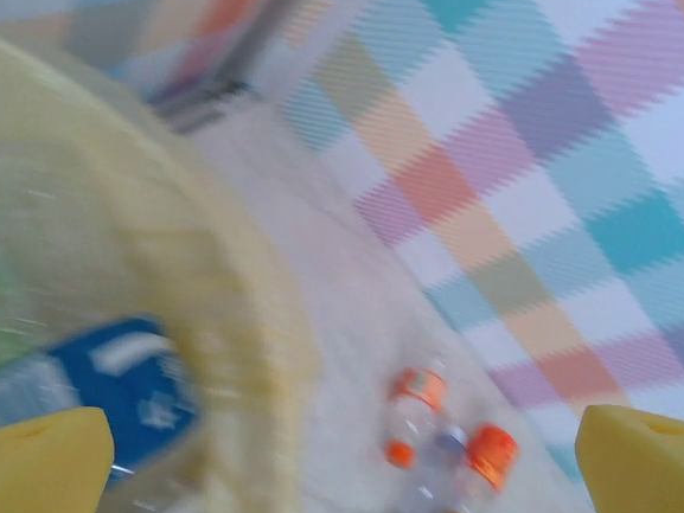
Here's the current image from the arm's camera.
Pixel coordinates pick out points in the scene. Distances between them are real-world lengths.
**Question:** I want to know how far point (498, 78) is from point (470, 250).
**Answer:** In the real scene, point (498, 78) and point (470, 250) are separated by 233 mm, point to point.

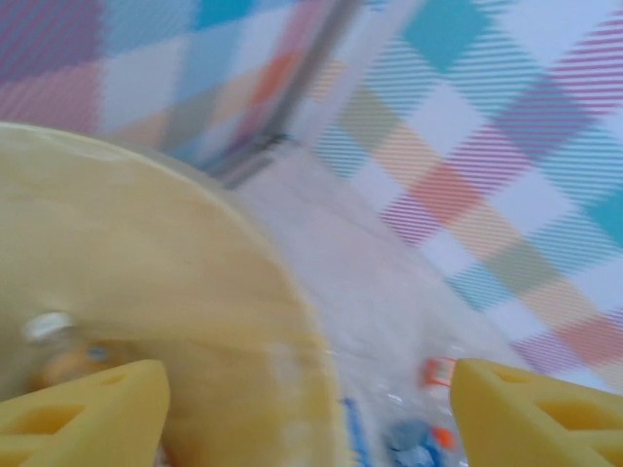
**Question:** I want to know how far point (324, 375) is from point (304, 143).
**Answer:** In the real scene, point (324, 375) and point (304, 143) are separated by 576 mm, point to point.

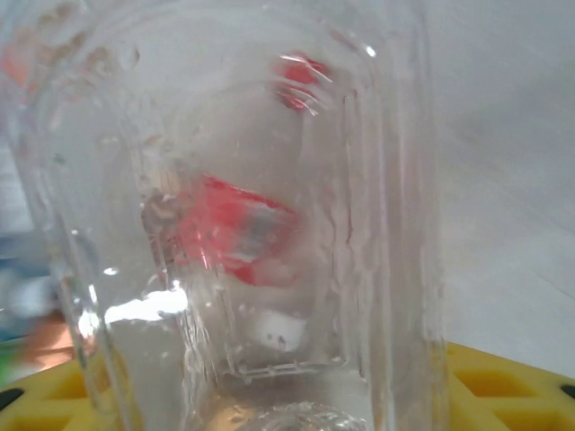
**Question:** I want to know how far point (305, 200) is from point (540, 152).
**Answer:** In the real scene, point (305, 200) and point (540, 152) are separated by 142 mm, point to point.

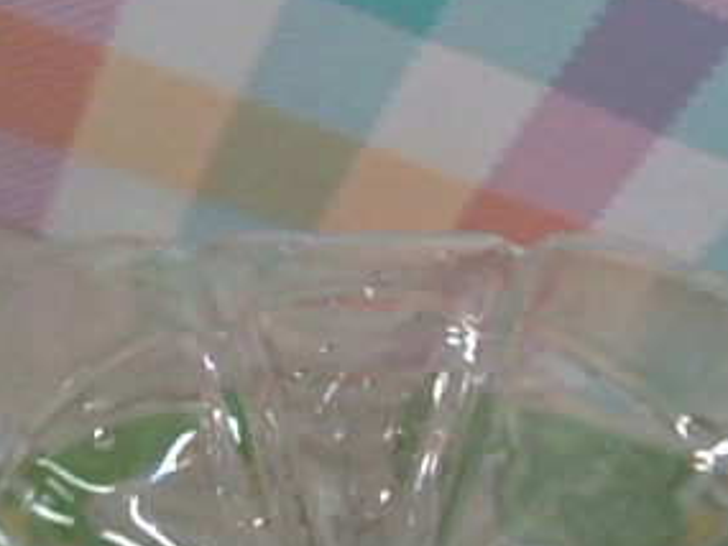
**Question:** I want to know how far point (570, 205) is from point (478, 93).
**Answer:** In the real scene, point (570, 205) and point (478, 93) are separated by 117 mm, point to point.

